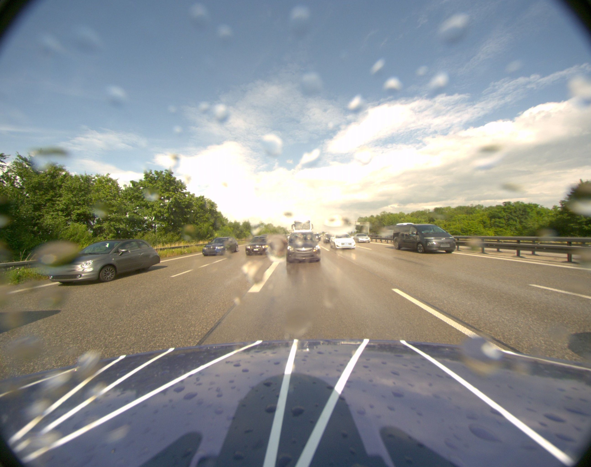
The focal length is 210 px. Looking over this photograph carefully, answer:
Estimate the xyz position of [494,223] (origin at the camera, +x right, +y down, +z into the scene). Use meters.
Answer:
(59.98, -3.69, 62.94)

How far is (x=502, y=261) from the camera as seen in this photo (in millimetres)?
9799

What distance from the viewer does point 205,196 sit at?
131ft

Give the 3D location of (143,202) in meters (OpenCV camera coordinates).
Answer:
(-16.15, -3.52, 21.84)

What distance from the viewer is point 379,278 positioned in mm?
7169

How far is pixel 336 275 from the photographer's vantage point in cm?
797

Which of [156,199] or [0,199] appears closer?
[0,199]

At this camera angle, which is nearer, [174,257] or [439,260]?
[439,260]

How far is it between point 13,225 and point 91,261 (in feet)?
25.3

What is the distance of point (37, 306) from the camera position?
5.23 metres

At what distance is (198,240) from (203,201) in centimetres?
1605

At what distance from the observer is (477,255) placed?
1249 cm

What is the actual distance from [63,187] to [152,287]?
18743 mm

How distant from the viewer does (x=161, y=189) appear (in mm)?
21514

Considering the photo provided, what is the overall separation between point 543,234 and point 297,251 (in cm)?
4273

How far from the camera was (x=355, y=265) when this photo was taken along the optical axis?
32.9 feet

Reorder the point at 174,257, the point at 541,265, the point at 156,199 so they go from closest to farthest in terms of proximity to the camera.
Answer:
the point at 541,265 < the point at 174,257 < the point at 156,199

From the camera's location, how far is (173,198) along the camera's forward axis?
821 inches

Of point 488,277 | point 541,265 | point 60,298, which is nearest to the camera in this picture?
point 60,298

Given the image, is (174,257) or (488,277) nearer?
(488,277)

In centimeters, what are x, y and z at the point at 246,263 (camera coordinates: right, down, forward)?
(-285, 156, 1179)

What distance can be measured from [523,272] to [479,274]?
145 cm

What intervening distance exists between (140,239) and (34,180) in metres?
7.73
